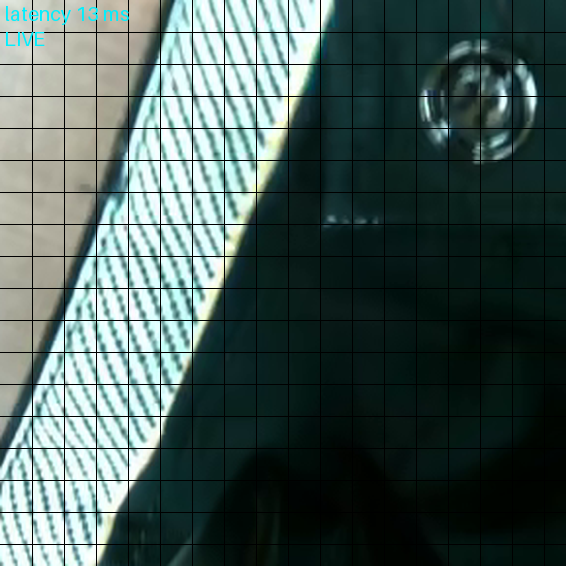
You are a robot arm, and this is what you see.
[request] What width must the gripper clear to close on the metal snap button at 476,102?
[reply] 1.6 centimeters.
